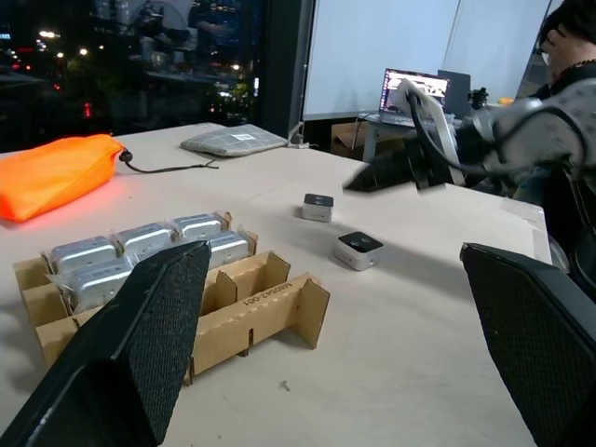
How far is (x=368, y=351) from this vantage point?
0.915 ft

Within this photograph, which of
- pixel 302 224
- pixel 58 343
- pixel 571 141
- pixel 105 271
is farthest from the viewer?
pixel 302 224

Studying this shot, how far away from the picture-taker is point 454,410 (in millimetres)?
238

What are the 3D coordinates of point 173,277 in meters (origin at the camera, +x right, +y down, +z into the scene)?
(-0.026, 0.011, 0.078)

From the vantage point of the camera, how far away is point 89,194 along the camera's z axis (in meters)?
0.48

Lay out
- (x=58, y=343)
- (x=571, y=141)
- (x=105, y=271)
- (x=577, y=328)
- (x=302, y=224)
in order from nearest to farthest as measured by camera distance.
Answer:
(x=577, y=328) < (x=58, y=343) < (x=105, y=271) < (x=571, y=141) < (x=302, y=224)

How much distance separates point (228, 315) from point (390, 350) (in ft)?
0.42

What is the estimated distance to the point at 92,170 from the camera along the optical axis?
0.46 meters

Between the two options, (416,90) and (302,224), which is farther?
(302,224)

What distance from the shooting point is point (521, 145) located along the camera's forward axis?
320 millimetres

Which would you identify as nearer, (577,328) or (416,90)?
(577,328)

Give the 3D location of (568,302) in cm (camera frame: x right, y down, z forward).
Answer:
(4.9, 1.4, 6.7)

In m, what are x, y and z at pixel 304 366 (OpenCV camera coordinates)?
(0.004, 0.098, 0.259)

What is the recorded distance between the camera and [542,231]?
55.2 cm

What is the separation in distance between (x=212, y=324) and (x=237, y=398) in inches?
1.91

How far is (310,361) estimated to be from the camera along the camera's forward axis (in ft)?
0.86

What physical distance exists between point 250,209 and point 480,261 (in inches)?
16.69

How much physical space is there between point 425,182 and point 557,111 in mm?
121

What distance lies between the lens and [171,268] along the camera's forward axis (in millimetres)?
77

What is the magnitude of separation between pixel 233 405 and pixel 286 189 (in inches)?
15.49

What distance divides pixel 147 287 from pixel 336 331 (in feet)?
0.80

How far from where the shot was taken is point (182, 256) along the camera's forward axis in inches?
3.30
